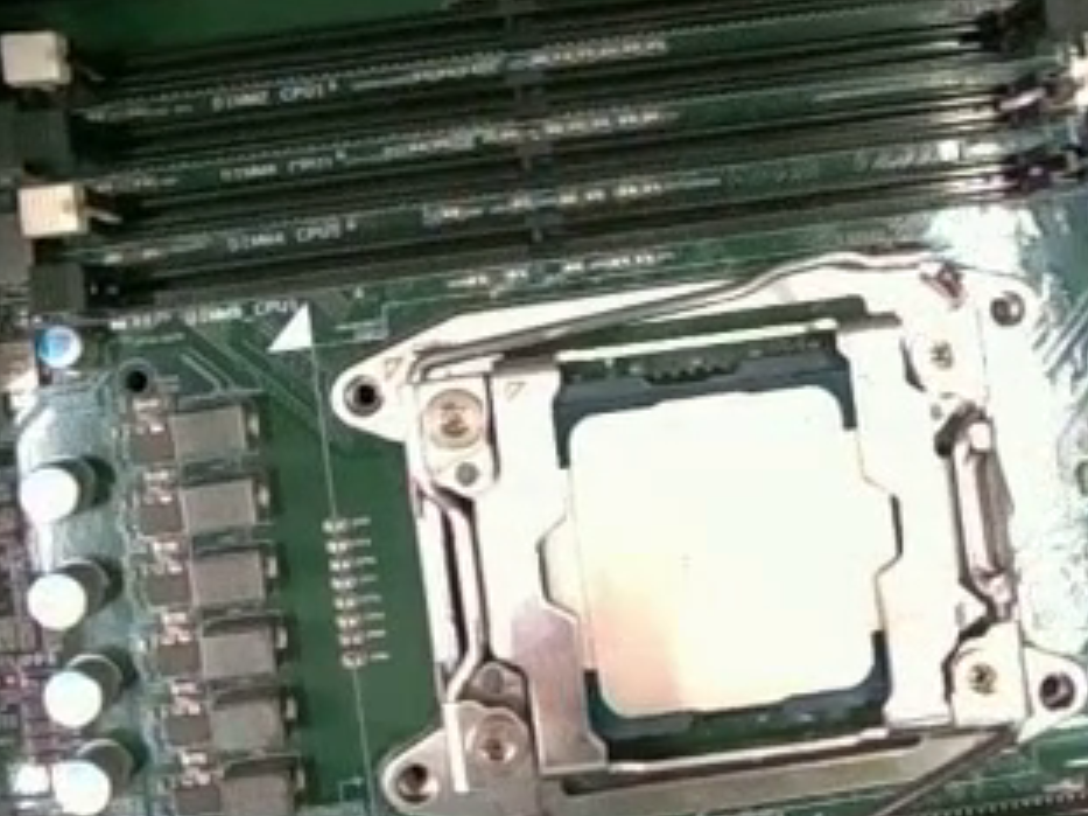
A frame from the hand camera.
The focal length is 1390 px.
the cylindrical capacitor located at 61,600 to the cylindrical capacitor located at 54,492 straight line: 0.6 in
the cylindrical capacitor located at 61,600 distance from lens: 7.5 in
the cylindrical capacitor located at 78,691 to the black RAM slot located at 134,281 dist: 2.3 in
